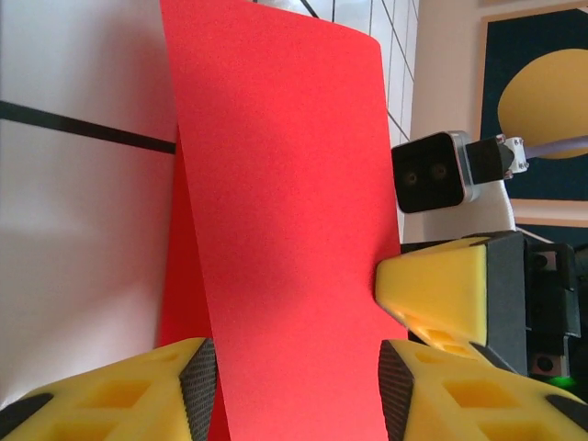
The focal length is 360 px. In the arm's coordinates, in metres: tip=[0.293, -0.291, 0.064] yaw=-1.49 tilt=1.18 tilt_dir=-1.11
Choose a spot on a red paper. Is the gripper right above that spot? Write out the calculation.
Red paper: pixel (280, 100)
Where the gripper would land: (234, 341)
Error right in the picture ≈ 0.022 m
Error up in the picture ≈ 0.069 m
Picture right, in the arm's axes = (cos(yaw), sin(yaw)) = (cos(-1.49), sin(-1.49)) = (0.081, -0.997)
Picture up, in the arm's axes = (-sin(yaw), cos(yaw)) = (0.997, 0.081)
Move = error right × picture right + error up × picture up = 0.022 × (0.081, -0.997) + 0.069 × (0.997, 0.081) = (0.071, -0.016) m
New position = tip + move = (0.293, -0.291) + (0.071, -0.016) = (0.364, -0.307) m
Length of the move = √(0.071² + (-0.016)²) = 0.073 m
Lined up (within 0.02 m)? 0.073 ≥ 0.02, so no
